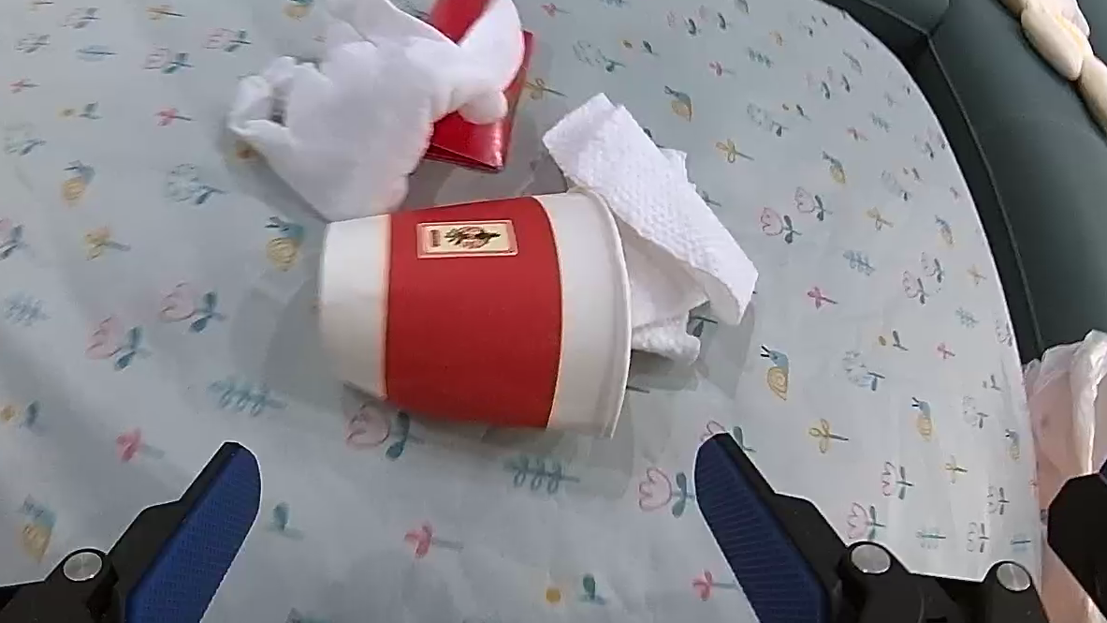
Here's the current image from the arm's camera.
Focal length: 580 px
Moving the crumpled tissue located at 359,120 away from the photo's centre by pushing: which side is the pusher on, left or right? right
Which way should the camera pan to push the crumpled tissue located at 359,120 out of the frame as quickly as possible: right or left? right
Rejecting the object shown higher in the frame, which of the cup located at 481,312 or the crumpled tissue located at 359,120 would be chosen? the cup
